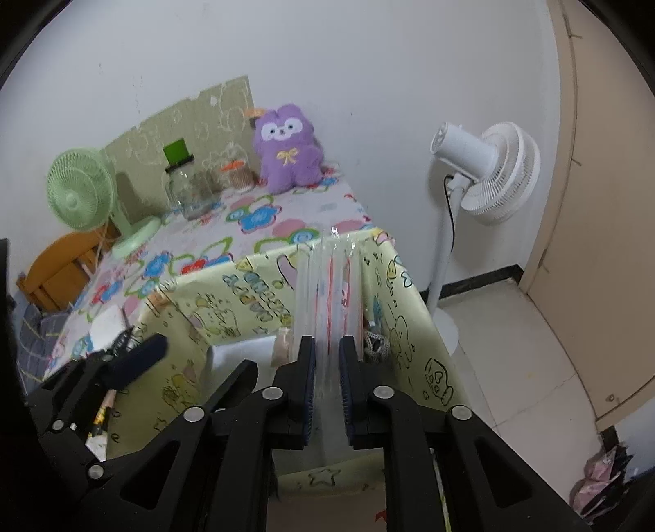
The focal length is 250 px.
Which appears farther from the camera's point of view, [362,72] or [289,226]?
[362,72]

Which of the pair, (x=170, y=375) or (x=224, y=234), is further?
(x=224, y=234)

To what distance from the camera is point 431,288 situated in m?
0.849

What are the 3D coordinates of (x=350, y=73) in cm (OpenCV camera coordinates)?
(6.1, -50.7, 46.2)

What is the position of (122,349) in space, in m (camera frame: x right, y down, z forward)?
(-0.267, 0.091, 0.243)

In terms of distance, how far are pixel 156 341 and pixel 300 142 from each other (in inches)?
18.68

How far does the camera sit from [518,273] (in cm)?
104.5

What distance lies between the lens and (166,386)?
15.4 centimetres

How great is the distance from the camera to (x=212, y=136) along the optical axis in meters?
0.523

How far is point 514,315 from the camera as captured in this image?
95.3 cm

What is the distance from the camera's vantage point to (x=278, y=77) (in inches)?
17.72

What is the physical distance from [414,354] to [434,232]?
807 mm

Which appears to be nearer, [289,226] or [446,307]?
[289,226]

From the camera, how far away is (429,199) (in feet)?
2.406

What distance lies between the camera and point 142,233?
0.517 m

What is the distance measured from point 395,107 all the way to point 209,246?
56.9 centimetres

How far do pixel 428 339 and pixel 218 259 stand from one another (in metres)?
0.343
